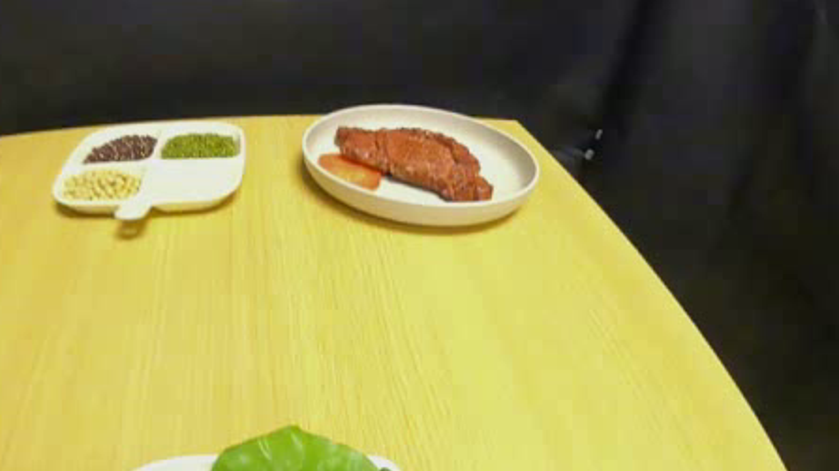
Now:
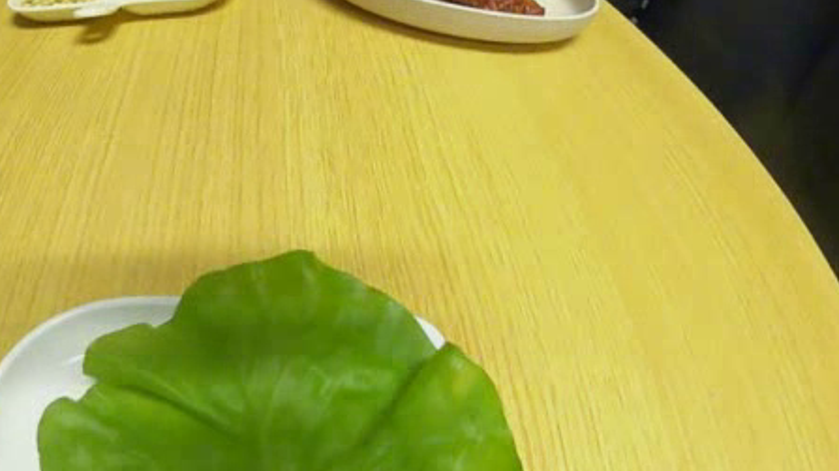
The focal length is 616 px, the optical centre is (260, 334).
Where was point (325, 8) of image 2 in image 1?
[315, 202]
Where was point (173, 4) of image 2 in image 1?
[193, 204]
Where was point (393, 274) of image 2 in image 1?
[372, 438]
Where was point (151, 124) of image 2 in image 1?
[186, 319]
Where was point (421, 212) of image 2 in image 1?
[391, 387]
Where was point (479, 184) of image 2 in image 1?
[435, 360]
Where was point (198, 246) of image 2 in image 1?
[231, 425]
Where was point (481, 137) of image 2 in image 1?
[438, 319]
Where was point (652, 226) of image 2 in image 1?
[571, 377]
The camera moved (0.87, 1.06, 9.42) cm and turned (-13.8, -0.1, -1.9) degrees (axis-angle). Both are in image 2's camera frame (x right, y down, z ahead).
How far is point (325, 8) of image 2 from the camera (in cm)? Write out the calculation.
Match in image 1: (315, 202)
Lens distortion: too large to triangulate
Depth ≈ 35.6 cm
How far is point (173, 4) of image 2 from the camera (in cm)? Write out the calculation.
Match in image 1: (193, 204)
Lens distortion: too large to triangulate
Depth ≈ 33.9 cm
